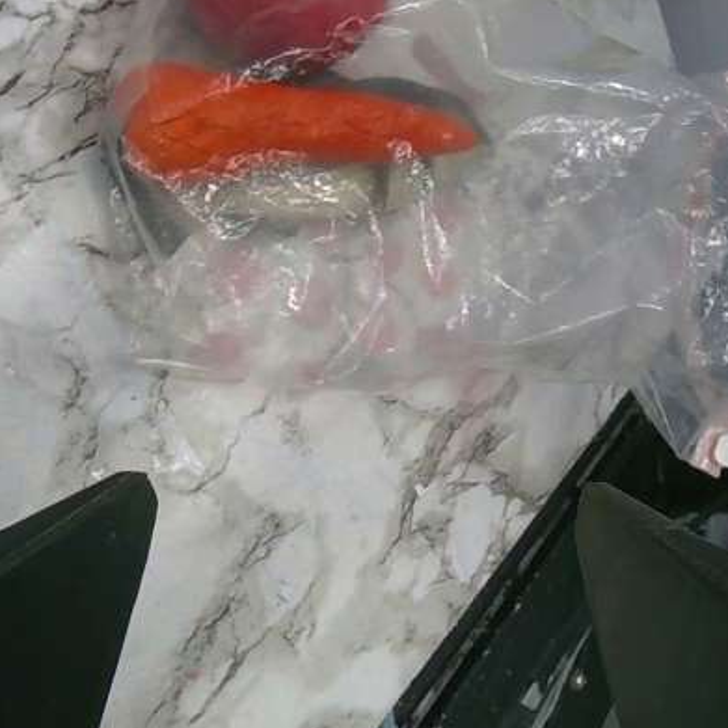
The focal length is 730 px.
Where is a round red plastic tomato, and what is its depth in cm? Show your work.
Pixel: (295, 10)
Opposite edges: (192, 13), (382, 13)
Span in pixels = 382 - 192 = 190 px
Actual span: about 7.3 cm
Depth = focal length * actual span / span in pixels = 730 * 7.3 / 190 = 28.0 cm
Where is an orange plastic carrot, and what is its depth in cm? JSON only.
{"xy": [200, 121], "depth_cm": 24.8}
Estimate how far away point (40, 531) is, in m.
0.108
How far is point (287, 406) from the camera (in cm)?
31.6
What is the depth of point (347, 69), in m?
0.288
